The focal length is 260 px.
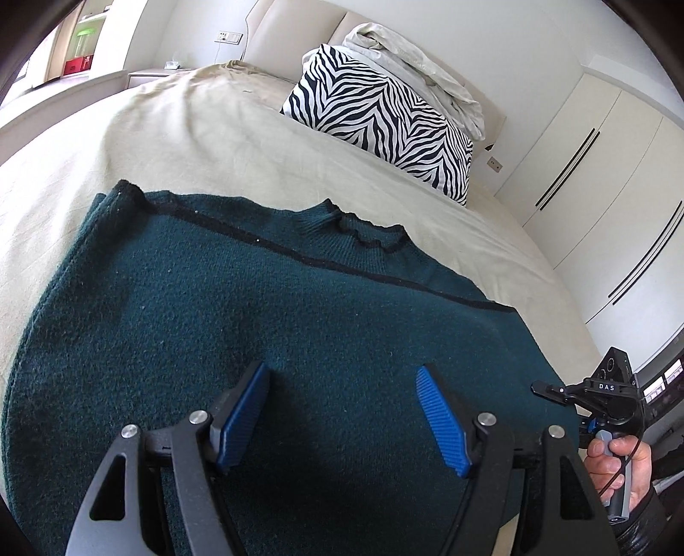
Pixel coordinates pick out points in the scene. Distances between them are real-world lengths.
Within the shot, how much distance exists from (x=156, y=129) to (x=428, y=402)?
0.378 metres

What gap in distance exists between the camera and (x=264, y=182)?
233 mm

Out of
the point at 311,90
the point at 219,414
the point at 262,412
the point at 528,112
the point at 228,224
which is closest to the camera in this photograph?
the point at 219,414

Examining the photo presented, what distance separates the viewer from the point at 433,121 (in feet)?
1.840

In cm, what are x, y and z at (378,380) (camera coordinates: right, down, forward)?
(1.9, 4.5, 13.6)

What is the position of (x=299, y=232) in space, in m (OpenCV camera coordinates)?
(-0.034, -0.051, 0.206)

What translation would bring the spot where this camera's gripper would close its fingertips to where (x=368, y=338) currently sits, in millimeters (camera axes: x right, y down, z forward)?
(15, -10, 21)

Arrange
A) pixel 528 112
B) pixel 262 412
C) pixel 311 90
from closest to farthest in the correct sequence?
pixel 262 412
pixel 311 90
pixel 528 112

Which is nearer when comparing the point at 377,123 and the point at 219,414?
the point at 219,414

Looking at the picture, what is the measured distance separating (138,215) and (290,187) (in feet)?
0.529

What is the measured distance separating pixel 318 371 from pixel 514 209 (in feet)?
7.105

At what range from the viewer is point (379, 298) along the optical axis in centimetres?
17.8

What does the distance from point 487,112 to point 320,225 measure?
1.874 meters

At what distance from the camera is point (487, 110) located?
1.238 metres

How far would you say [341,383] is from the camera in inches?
4.94

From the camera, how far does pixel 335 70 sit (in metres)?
0.443

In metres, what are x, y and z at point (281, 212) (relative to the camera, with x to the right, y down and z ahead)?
(-0.050, -0.069, 0.204)

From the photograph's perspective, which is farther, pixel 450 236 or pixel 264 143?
pixel 450 236

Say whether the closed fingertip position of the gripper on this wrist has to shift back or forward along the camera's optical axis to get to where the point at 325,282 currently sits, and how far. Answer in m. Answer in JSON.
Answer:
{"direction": "forward", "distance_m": 0.034}

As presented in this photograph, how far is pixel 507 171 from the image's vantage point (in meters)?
1.620

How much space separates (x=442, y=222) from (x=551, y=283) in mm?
542

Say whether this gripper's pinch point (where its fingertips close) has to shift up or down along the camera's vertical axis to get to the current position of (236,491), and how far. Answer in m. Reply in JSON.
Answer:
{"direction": "down", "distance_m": 0.040}

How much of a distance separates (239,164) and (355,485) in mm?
287

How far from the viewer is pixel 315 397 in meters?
0.115

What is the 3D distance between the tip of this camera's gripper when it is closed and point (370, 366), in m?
0.019

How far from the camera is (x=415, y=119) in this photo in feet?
1.766

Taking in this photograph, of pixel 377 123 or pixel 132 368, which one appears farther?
pixel 377 123
